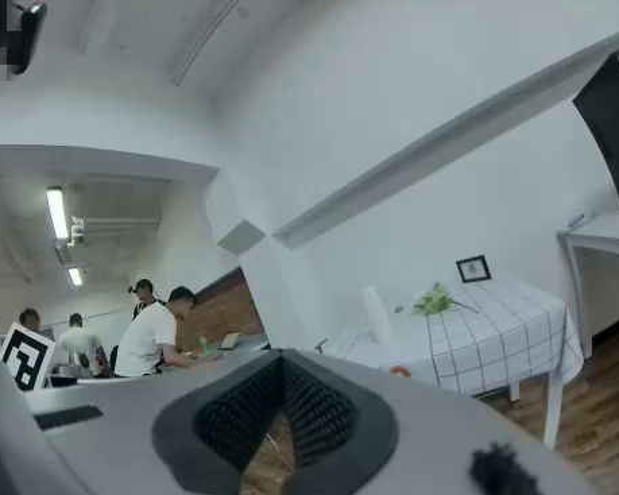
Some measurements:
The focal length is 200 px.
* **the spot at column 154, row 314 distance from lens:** 1.2 meters
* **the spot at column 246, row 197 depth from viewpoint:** 1.4 meters
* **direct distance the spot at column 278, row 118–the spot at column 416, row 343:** 1.5 meters
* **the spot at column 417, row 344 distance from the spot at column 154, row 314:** 1.6 meters
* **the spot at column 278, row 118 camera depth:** 1.3 meters
